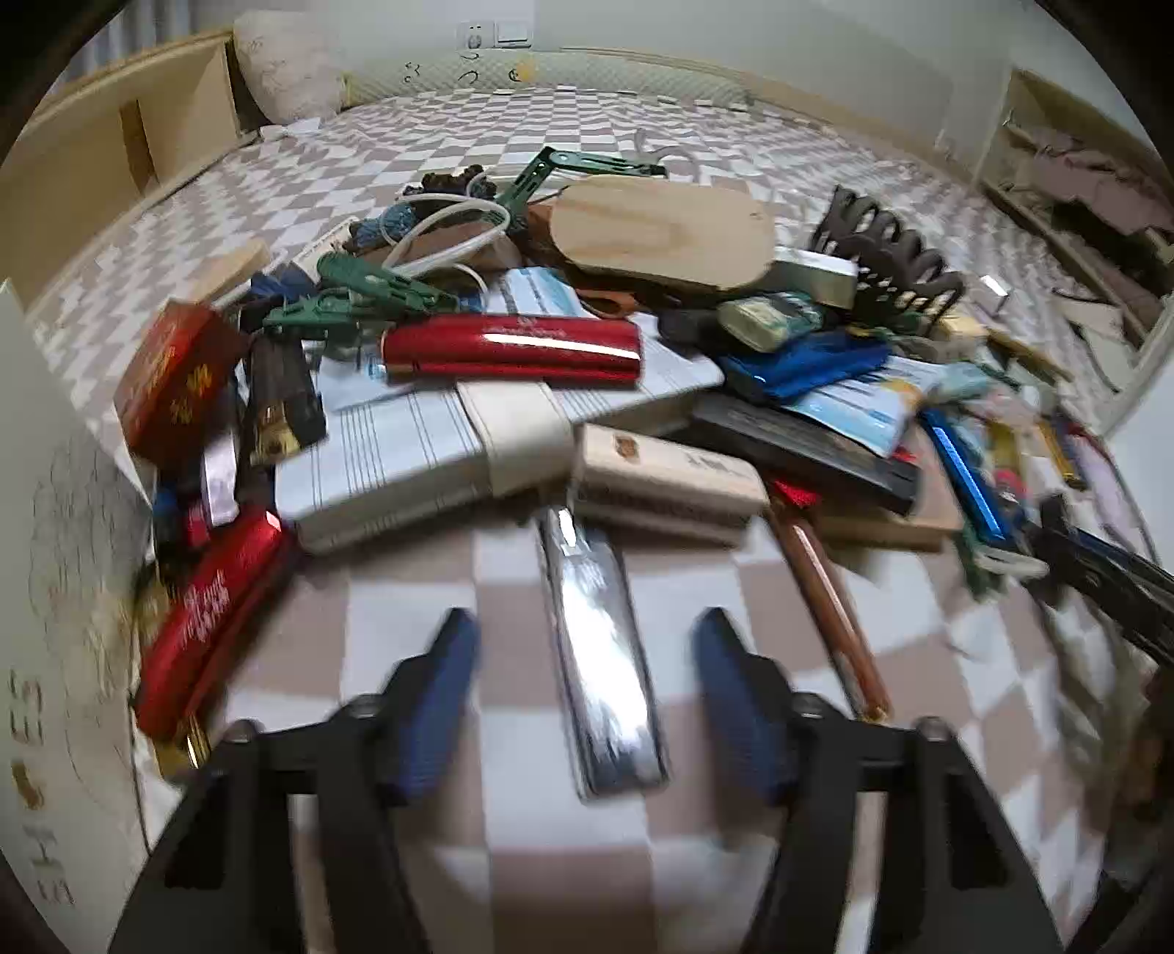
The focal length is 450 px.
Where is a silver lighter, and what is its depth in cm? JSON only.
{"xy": [601, 657], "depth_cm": 11.3}
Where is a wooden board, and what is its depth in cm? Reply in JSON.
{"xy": [679, 233], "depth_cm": 14.8}
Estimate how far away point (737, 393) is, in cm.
14.1
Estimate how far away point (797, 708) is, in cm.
7.3
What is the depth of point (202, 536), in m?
0.112
